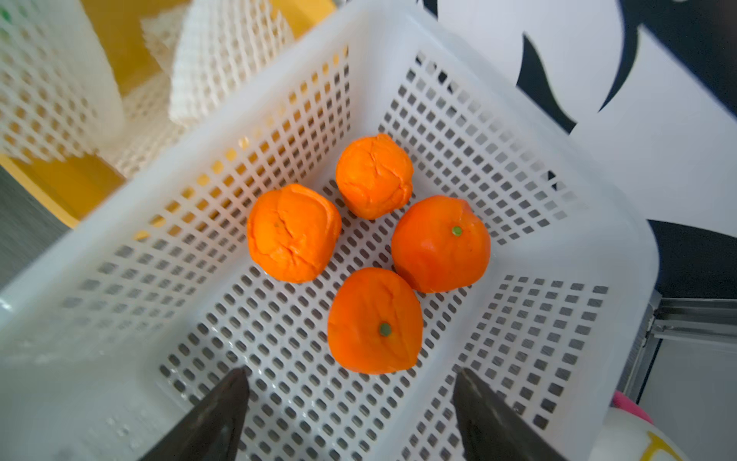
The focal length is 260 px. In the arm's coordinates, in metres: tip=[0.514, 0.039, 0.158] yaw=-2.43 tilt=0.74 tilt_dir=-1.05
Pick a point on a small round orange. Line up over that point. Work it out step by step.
Small round orange: pixel (374, 317)
Going straight down, the gripper lands at: (335, 346)
Offset right in the image: about 0.025 m
Offset up in the image: about 0.018 m
Image right, in the arm's axes = (cos(yaw), sin(yaw)) = (cos(-2.43), sin(-2.43)) = (-0.757, -0.653)
Image up, in the arm's axes = (-sin(yaw), cos(yaw)) = (0.653, -0.757)
Move = offset right * image right + offset up * image up = 0.025 * (-0.757, -0.653) + 0.018 * (0.653, -0.757) = (-0.007, -0.030) m
New position = tip + move = (0.514, 0.039) + (-0.007, -0.030) = (0.507, 0.009) m
Length of the move = sqrt((-0.007)^2 + (-0.030)^2) = 0.031 m
Lined up to begin with (within 0.02 m)? 0.031 >= 0.02, so no
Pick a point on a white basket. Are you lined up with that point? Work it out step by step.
White basket: pixel (136, 319)
Going straight down, the gripper lands at: (335, 346)
Offset right in the image: about -0.131 m
Offset up in the image: about 0.015 m
Image right, in the arm's axes = (cos(yaw), sin(yaw)) = (cos(-2.43), sin(-2.43)) = (-0.757, -0.653)
Image up, in the arm's axes = (-sin(yaw), cos(yaw)) = (0.653, -0.757)
Move = offset right * image right + offset up * image up = -0.131 * (-0.757, -0.653) + 0.015 * (0.653, -0.757) = (0.109, 0.074) m
New position = tip + move = (0.514, 0.039) + (0.109, 0.074) = (0.623, 0.113) m
Length of the move = sqrt(0.109^2 + 0.074^2) = 0.132 m
Lined up (within 0.02 m)? 0.132 >= 0.02, so no
